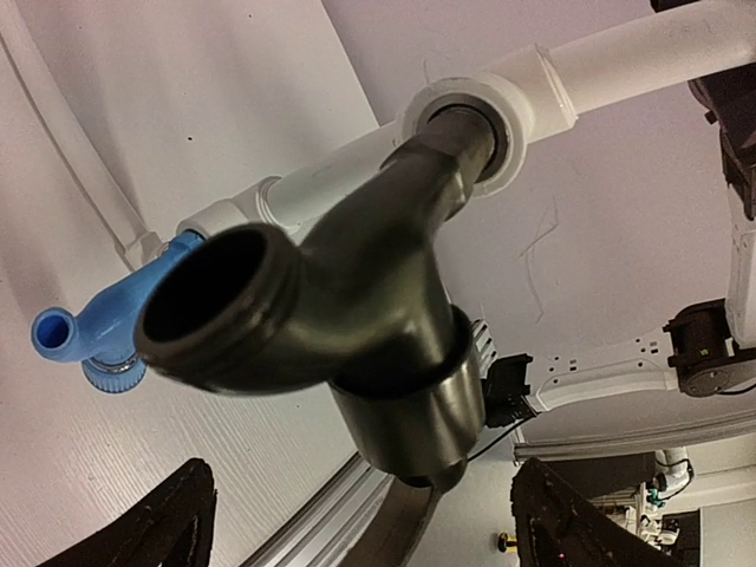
<question>In the approach direction, what's the distance between the fingertips and the blue faucet?</question>
<answer>Approximately 5.1 cm.</answer>
<question>How much should the claw move across and up or down to aim at the blue faucet?</question>
<answer>The offset is 11.3 cm left and 0.4 cm up.</answer>
